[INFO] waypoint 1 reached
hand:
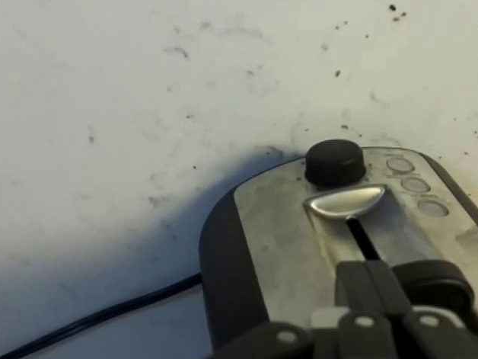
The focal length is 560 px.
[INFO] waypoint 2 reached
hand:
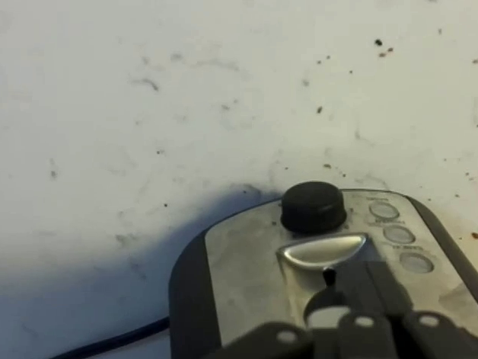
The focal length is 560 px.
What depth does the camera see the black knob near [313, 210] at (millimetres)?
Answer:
235
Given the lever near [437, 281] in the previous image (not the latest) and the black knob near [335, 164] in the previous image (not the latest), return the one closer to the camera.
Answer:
lever
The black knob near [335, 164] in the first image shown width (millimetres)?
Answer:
28
